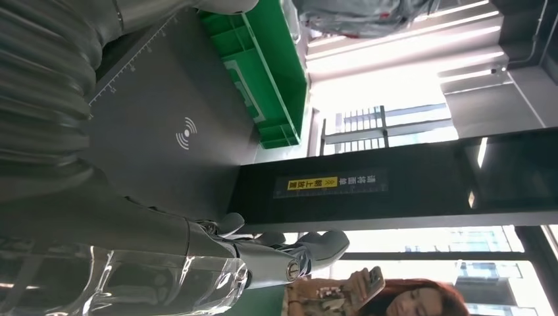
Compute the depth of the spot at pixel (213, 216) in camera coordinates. roughly 20.2 inches
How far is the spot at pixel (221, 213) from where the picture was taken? roughly 21.1 inches
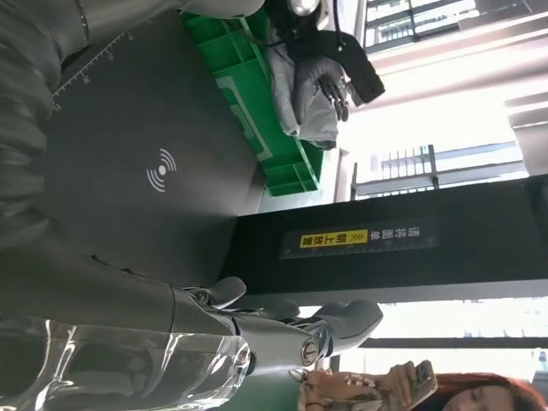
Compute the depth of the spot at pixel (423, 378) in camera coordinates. roughly 29.6 inches
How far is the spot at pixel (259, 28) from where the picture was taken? roughly 23.1 inches
